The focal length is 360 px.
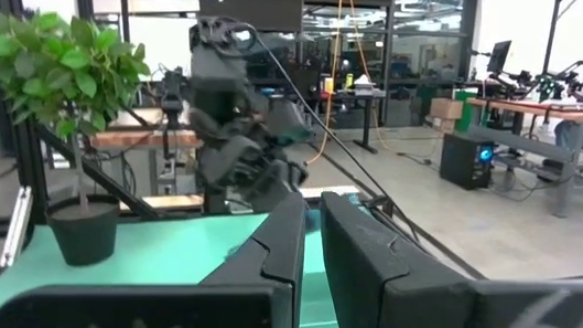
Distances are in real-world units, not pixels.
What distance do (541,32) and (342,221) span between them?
483.9 centimetres

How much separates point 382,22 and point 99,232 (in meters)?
4.830

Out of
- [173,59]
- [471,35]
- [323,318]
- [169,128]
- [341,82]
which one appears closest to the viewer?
[323,318]

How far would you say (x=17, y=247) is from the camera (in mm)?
616

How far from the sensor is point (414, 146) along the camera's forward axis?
462.5cm

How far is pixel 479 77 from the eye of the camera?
368.3cm

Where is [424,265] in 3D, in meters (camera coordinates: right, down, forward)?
(0.024, 0.018, 0.065)

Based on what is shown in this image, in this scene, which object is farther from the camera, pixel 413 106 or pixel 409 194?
pixel 413 106

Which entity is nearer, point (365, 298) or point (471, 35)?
point (365, 298)

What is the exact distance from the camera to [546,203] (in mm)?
2963

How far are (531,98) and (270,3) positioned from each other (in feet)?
9.707

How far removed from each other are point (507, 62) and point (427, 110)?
1493 mm

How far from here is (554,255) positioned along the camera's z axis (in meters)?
2.214

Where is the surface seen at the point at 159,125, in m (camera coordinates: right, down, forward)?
(-0.617, -0.181, 1.646)

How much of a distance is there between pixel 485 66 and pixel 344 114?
1.762 metres

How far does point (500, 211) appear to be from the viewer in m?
2.804

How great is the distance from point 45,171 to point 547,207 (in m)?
3.376

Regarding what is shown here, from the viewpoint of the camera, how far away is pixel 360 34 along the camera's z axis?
4.667 metres

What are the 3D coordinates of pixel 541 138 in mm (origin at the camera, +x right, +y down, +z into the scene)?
(2283, -233, 3258)

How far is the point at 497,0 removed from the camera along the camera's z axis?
456.3 cm

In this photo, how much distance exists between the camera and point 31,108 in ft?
1.654

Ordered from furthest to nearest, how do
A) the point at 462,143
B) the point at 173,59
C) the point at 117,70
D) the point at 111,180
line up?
the point at 173,59 → the point at 462,143 → the point at 111,180 → the point at 117,70
